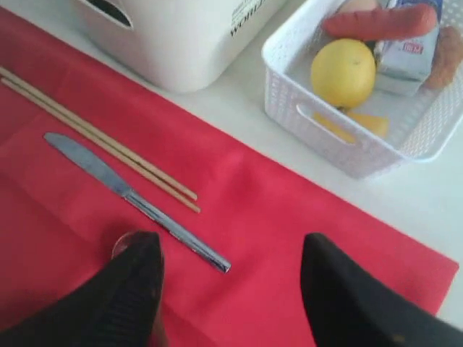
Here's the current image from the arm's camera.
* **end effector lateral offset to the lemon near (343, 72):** right 3.8 inches
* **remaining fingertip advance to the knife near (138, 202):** 7.1 inches
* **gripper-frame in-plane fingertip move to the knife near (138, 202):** left 3.1 inches, then down 2.8 inches
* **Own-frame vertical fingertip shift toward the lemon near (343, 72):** up
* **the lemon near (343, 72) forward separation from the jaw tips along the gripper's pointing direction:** 8.2 inches
